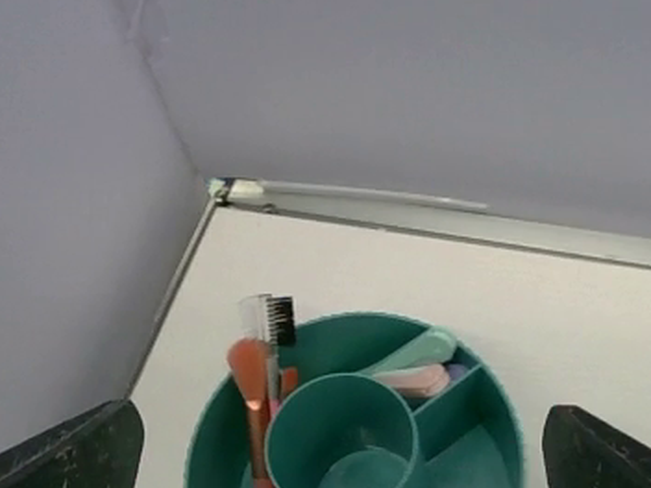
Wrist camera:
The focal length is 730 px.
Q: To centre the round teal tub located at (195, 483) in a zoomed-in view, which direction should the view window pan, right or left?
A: left
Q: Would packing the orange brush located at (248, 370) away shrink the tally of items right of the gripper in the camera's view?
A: no
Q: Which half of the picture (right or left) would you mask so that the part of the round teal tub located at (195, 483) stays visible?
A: right
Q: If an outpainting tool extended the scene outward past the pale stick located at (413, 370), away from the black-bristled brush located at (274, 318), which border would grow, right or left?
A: right
